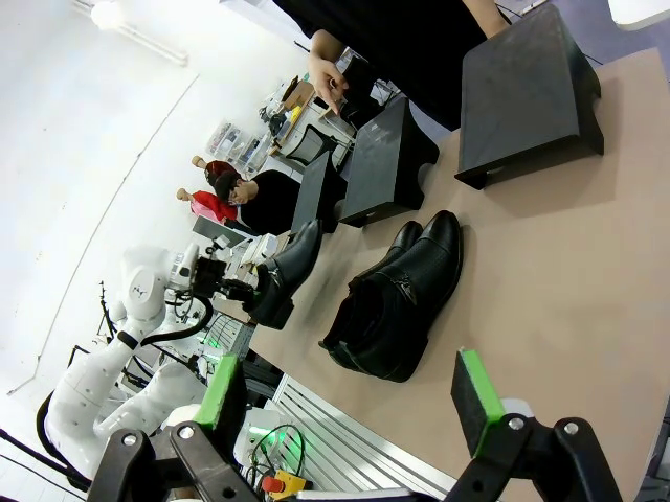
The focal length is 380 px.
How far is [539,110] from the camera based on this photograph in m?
0.400

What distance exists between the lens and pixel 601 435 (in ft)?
0.783

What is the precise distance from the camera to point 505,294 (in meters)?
0.426

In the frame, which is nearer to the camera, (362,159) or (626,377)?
(626,377)

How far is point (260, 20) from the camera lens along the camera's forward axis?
3.845m

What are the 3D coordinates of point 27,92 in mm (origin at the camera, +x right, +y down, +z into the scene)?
(-4190, -2248, 3539)

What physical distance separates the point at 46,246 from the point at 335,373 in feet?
16.051

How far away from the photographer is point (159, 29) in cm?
406.1

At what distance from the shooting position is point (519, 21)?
1.462ft

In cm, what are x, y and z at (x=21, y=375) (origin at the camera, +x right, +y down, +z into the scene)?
(-416.5, 157.0, 358.2)

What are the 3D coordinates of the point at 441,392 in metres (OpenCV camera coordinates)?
(0.130, 0.167, 0.435)

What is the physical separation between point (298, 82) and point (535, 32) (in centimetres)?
420.1

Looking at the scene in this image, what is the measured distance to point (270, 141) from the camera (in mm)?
4849

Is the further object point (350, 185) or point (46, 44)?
point (46, 44)

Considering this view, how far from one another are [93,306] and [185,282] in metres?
4.405

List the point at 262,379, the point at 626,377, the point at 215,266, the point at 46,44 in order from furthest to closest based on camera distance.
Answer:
the point at 46,44, the point at 262,379, the point at 215,266, the point at 626,377

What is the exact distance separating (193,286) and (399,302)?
0.514m

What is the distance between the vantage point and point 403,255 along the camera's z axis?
545 millimetres

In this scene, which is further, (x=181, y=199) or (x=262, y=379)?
(x=181, y=199)

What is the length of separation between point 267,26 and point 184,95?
5.116 feet

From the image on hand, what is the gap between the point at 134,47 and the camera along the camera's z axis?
4235 mm

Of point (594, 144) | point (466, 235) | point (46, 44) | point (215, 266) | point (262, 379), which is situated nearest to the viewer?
point (594, 144)

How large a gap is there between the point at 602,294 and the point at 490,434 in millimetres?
300
